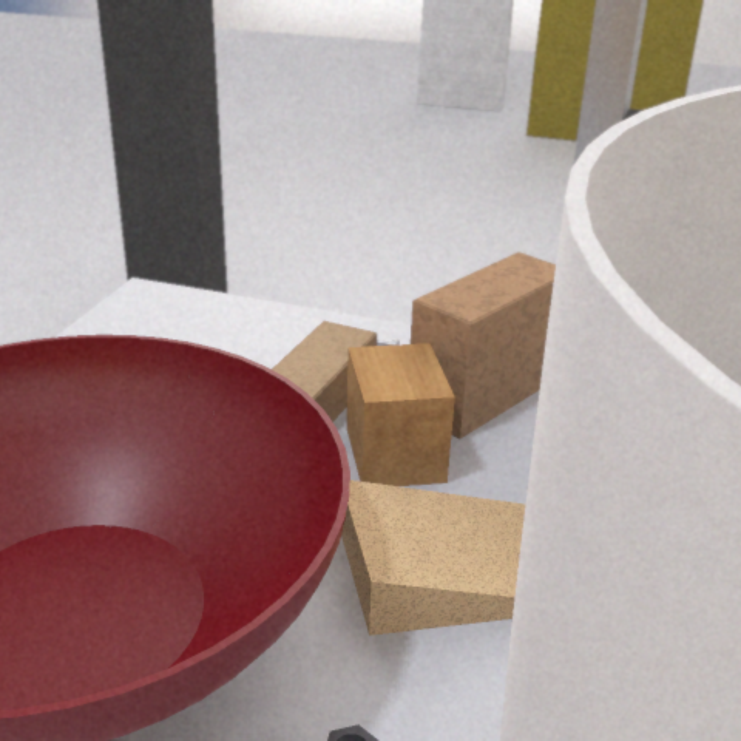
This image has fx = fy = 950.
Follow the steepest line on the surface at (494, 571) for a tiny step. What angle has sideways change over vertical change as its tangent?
74°
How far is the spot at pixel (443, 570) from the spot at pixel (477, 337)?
9.6 cm
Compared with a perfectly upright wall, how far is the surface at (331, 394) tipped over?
1°
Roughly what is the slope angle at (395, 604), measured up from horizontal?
90°
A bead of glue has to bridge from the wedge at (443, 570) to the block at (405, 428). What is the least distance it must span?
1.9 cm
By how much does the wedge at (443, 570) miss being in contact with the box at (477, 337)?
4.3 cm
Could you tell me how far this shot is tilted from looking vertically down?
60°
